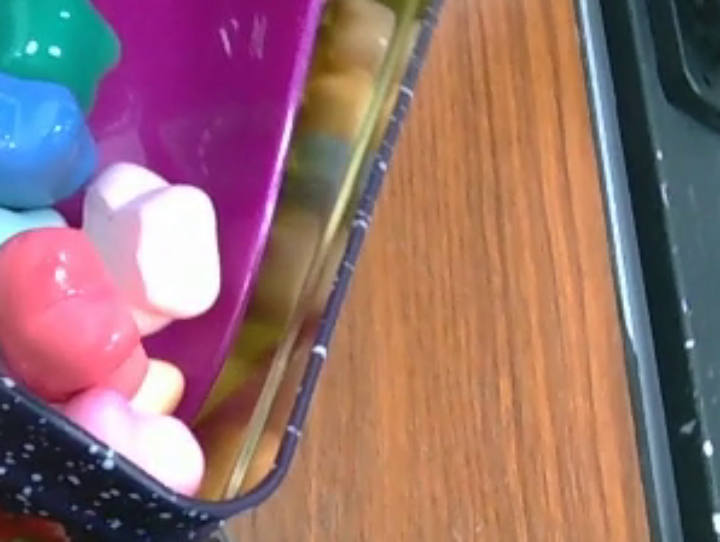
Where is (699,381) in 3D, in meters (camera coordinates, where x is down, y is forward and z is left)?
(0.034, 0.300, -0.103)

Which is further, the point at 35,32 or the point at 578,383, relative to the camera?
the point at 578,383

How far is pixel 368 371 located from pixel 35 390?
103mm

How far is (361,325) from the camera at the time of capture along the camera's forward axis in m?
0.20

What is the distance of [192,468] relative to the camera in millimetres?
110

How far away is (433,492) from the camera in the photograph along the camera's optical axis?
199mm

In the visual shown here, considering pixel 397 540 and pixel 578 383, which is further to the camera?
pixel 578 383

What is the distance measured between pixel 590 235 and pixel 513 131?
3.9cm

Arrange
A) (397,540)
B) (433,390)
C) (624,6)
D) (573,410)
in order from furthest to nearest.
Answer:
1. (624,6)
2. (573,410)
3. (433,390)
4. (397,540)

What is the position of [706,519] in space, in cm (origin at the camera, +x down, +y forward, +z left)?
(7.1, 27.5, -9.8)

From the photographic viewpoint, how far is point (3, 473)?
0.09 meters

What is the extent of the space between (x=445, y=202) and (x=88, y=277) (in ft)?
0.49

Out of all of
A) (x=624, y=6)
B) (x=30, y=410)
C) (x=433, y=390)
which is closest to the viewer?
(x=30, y=410)

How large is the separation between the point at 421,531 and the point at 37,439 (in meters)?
0.12

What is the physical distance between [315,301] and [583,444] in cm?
14.3

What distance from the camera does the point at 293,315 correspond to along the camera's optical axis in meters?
0.13

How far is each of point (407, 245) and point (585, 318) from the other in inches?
2.78

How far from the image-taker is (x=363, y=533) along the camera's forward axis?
7.10 inches

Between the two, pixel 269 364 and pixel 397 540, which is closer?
pixel 269 364

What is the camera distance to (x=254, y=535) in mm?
162

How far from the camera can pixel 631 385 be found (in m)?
0.28

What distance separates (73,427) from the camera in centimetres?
8.5

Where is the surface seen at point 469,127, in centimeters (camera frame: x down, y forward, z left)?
(-3.8, 26.8, -2.9)
